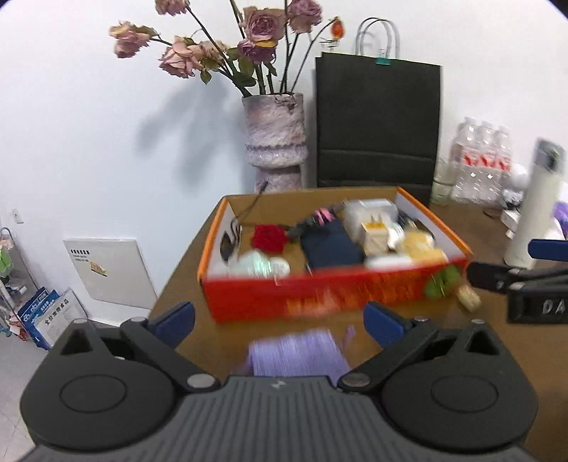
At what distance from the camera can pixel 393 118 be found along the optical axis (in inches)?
17.61

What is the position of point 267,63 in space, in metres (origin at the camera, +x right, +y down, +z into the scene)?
(-0.021, -0.296, 0.380)

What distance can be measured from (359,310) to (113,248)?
864mm

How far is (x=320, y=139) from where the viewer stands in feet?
1.59

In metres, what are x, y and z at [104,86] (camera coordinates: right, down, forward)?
(-0.496, -0.430, 0.536)

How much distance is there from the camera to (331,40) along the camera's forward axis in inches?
11.96

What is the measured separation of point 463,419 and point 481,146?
71.0 centimetres

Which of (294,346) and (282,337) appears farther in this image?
(282,337)

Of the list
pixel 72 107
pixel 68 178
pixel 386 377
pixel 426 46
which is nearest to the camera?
pixel 386 377

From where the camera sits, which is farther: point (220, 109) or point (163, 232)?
point (163, 232)

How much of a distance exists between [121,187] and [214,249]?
570mm

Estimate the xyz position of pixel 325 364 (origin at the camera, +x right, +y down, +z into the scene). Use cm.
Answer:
(4.4, 12.4, 23.6)

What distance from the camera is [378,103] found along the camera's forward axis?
43.9 cm

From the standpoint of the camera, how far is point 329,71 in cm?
42.2

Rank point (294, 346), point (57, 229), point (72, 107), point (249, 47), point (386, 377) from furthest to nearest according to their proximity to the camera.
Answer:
1. point (57, 229)
2. point (72, 107)
3. point (249, 47)
4. point (294, 346)
5. point (386, 377)

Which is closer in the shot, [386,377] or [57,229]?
[386,377]

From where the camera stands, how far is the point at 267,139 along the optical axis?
476 millimetres

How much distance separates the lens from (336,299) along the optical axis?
28.0 cm

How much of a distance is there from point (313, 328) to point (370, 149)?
37.1 centimetres

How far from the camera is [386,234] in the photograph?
1.200ft

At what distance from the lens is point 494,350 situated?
0.06 meters

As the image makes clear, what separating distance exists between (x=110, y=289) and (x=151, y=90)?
80.8 cm

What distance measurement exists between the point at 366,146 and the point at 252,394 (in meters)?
0.51
